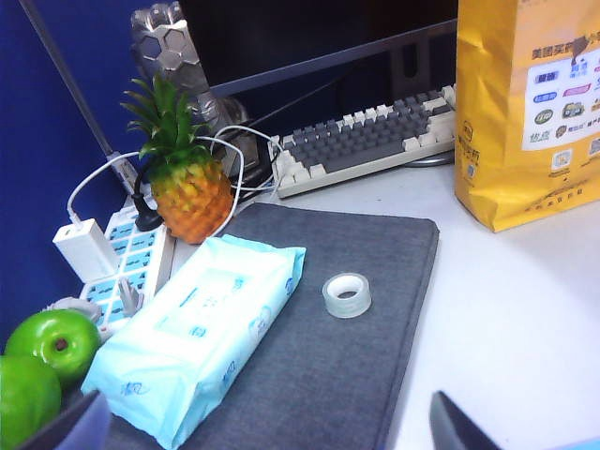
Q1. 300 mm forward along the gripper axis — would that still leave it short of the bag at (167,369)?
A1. Nope.

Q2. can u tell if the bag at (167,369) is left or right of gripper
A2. Left.

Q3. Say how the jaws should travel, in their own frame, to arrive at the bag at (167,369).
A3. Left by 107 mm / down by 192 mm / forward by 183 mm.

